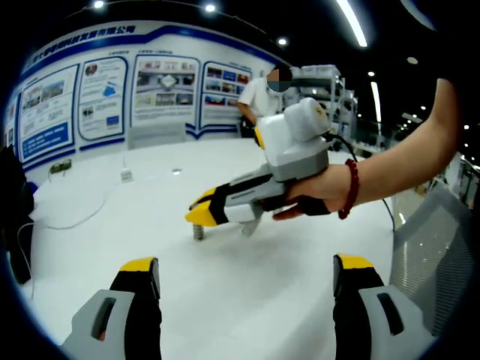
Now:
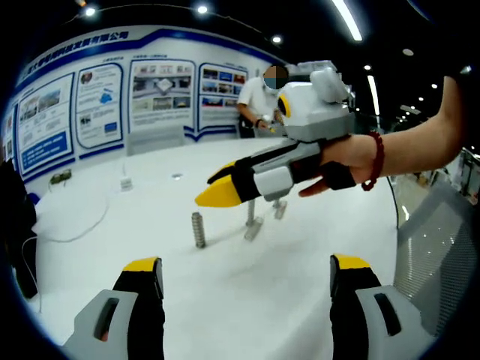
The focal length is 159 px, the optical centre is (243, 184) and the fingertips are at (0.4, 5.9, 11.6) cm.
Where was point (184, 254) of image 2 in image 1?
[181, 246]
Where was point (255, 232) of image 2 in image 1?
[252, 228]
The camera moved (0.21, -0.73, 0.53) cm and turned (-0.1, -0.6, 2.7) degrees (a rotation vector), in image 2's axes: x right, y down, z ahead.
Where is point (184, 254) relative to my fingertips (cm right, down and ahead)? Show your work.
Same point in image 1: (181, 246)
Lens distortion: too large to triangulate
Estimated depth ~ 20.3 cm
Right of the camera ~ -8.6 cm
Down from the camera ~ 10.2 cm
From the fingertips = (right, down, depth) - fingertips = (-8.6, 10.2, 20.3) - (0.4, 5.9, 11.6) = (-9.0, 4.3, 8.7) cm
If I closed now, would that point be between the fingertips? no
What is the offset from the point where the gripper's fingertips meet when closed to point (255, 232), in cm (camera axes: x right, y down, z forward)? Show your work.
Same point in image 1: (252, 228)
Lens distortion: small
Corrected for the turn = (252, 228) rotated by (0.1, 0.6, -2.7) degrees = (256, 227)
Disparity in y = 227 - 232 = -5 px, too small to triangulate
Estimated depth ~ 25.1 cm
Right of the camera ~ 1.9 cm
Down from the camera ~ 7.9 cm
From the fingertips = (right, down, depth) - fingertips = (1.9, 7.9, 25.1) - (0.4, 5.9, 11.6) = (1.5, 2.0, 13.5) cm
If I closed now, would that point be between the fingertips? no
